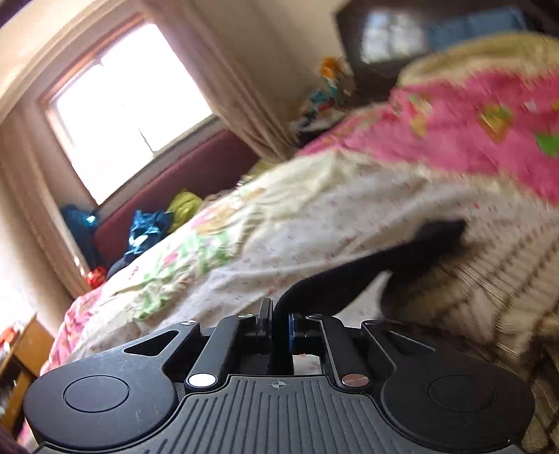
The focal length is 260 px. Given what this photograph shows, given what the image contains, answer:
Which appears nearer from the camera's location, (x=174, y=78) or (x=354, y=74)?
(x=354, y=74)

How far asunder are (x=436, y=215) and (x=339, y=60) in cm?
144.8

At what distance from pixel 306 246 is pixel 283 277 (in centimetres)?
7.6

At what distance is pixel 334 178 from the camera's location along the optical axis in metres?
0.585

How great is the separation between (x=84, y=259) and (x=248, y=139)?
5.728 feet

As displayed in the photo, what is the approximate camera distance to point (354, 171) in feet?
1.830

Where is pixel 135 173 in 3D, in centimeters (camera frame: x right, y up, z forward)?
(-124.1, 58.4, 194.2)

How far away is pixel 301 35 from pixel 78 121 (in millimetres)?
2073

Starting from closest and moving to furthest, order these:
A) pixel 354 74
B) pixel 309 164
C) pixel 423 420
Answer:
pixel 423 420 < pixel 309 164 < pixel 354 74

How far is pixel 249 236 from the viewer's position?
59.6 centimetres

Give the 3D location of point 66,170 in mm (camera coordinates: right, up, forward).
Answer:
(-1959, 650, 1729)

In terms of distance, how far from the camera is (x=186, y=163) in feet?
6.120

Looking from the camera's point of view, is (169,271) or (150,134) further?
(150,134)

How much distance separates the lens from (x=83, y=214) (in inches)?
72.60

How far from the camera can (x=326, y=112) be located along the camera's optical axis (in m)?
1.408

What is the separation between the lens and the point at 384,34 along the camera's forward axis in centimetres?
74.0

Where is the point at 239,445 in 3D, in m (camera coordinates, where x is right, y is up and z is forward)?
(-0.008, -0.039, 0.038)

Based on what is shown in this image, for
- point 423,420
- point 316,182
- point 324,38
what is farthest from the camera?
point 324,38

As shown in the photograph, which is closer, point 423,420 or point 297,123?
point 423,420

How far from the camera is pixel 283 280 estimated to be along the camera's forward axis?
0.390 metres

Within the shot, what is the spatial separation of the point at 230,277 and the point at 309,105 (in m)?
1.601

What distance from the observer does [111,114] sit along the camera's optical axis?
5.847 ft

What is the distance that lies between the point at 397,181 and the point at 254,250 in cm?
31.0
